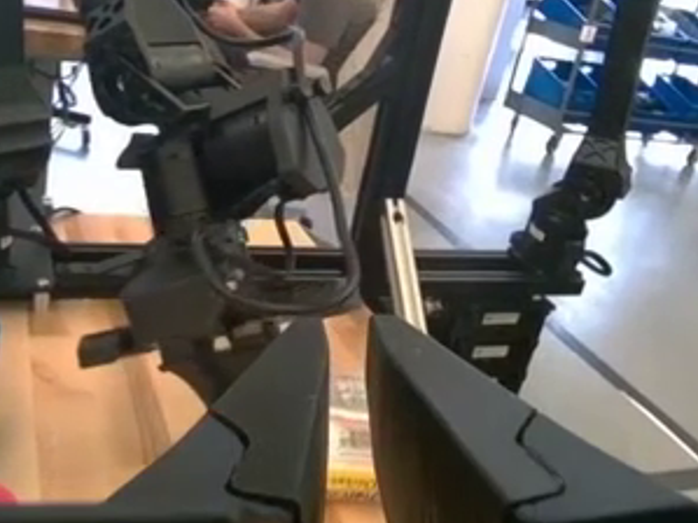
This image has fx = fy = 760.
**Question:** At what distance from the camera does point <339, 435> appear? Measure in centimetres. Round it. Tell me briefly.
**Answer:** Point <339, 435> sits 55 centimetres from the camera.

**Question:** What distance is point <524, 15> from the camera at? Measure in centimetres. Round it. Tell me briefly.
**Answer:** The depth of point <524, 15> is 459 centimetres.

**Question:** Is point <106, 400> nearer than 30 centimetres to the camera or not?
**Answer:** No.

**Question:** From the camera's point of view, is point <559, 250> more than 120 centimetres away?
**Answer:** No.

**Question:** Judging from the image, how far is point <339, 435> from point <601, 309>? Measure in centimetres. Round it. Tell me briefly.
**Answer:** The vector from point <339, 435> to point <601, 309> has a length of 278 centimetres.

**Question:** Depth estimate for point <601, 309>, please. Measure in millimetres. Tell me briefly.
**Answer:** Along the camera's viewing axis, point <601, 309> is 3137 millimetres out.

